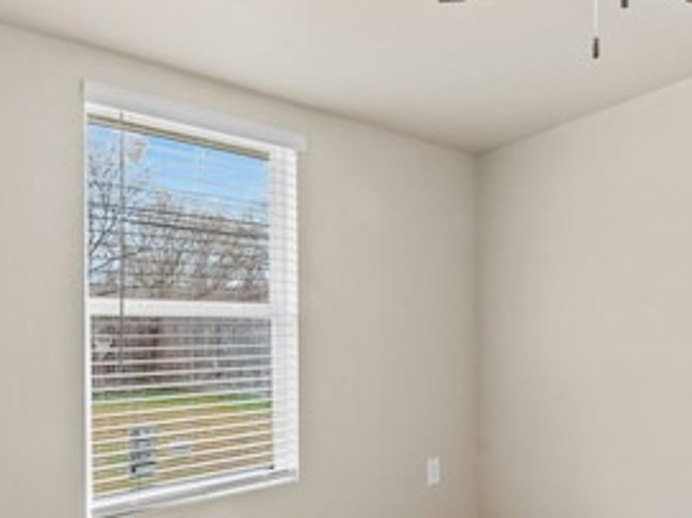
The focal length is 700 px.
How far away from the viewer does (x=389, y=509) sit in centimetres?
328

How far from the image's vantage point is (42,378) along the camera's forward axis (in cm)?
233

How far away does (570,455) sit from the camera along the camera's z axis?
3284 mm

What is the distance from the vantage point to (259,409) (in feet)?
9.59

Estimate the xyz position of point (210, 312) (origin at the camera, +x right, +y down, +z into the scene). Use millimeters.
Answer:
(-522, 225, 2788)

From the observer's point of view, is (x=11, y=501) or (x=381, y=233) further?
(x=381, y=233)

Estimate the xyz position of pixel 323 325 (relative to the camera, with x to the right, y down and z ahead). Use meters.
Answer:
(-0.09, 0.31, 3.12)

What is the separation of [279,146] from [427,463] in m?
1.72

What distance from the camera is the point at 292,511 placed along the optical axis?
2.91 metres

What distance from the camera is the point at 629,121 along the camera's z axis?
3.19m

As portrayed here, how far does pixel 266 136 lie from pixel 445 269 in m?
1.23

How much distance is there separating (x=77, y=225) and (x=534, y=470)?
2427 millimetres

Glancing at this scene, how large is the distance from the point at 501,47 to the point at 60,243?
172cm

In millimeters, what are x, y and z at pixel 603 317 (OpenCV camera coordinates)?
(1224, 286, 3204)

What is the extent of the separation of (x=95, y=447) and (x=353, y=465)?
1.20 m

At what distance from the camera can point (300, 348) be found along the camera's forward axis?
9.94ft

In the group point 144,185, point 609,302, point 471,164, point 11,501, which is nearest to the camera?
point 11,501

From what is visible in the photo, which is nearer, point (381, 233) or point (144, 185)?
point (144, 185)

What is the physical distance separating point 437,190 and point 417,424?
1.22 metres

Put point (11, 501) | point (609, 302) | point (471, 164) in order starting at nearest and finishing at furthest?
point (11, 501)
point (609, 302)
point (471, 164)

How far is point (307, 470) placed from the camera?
9.81 feet

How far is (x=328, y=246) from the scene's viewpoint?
3174mm

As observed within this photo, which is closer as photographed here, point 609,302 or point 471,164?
point 609,302
